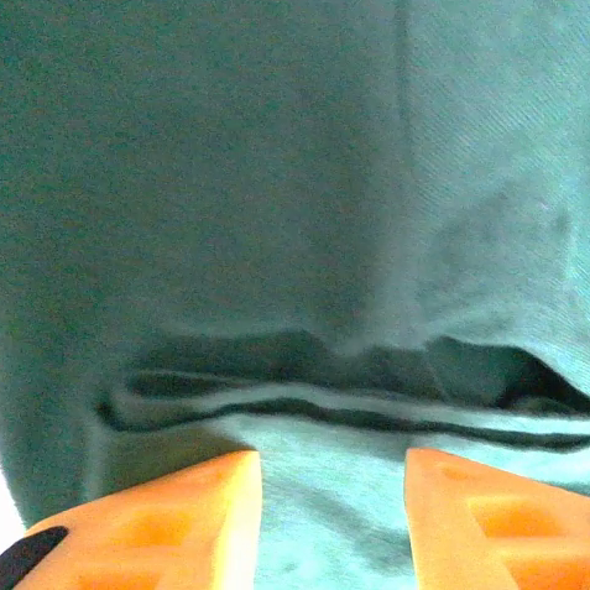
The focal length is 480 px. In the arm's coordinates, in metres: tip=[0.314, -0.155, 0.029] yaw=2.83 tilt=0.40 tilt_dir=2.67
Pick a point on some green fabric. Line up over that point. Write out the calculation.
Green fabric: pixel (396, 215)
Spot straight below the gripper: (327, 458)
Gap right in the image ≈ 0.014 m
Gap up in the image ≈ 0.049 m
Image right, in the arm's axes = (cos(yaw), sin(yaw)) = (cos(2.83), sin(2.83)) = (-0.952, 0.307)
Image up, in the arm's axes = (-sin(yaw), cos(yaw)) = (-0.307, -0.952)
Move = gap right * image right + gap up * image up = 0.014 * (-0.952, 0.307) + 0.049 * (-0.307, -0.952) = (-0.028, -0.042) m
Goal = tip + move = (0.314, -0.155) + (-0.028, -0.042) = (0.286, -0.197) m
Length of the move = sqrt((-0.028)^2 + (-0.042)^2) = 0.050 m
Lined up already (within 0.02 m)? 0.050 >= 0.02, so no
